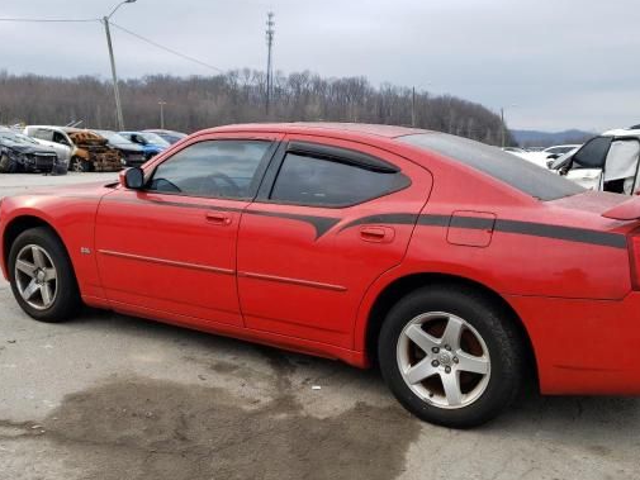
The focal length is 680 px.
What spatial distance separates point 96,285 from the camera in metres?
4.78

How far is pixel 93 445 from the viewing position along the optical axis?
3.25 m

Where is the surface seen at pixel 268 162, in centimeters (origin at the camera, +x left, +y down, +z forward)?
(31, -46, 411)

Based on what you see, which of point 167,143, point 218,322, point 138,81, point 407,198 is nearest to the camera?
point 407,198

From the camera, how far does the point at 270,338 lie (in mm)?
4012

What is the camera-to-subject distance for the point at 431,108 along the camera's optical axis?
2719 inches

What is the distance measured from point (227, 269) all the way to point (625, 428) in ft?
7.67

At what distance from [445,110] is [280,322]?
7118cm

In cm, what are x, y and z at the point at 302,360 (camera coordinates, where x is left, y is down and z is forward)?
(11, 78, 440)

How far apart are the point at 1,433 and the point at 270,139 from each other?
85.1 inches

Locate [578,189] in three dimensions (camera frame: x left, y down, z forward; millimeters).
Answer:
(-1553, -305, 4055)

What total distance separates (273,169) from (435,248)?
47.9 inches

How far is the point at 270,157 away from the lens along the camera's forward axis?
411 centimetres

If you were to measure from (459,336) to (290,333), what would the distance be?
3.38 ft

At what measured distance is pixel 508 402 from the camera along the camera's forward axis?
10.7 feet

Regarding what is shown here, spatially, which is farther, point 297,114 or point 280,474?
point 297,114

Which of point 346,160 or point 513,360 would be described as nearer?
point 513,360

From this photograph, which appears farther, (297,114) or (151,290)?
(297,114)

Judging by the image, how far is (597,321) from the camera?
3.01 m

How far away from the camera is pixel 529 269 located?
3110 mm

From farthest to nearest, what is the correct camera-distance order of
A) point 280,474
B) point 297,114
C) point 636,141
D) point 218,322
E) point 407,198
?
point 297,114
point 636,141
point 218,322
point 407,198
point 280,474

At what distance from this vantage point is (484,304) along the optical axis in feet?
10.7

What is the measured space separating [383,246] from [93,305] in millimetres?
2466
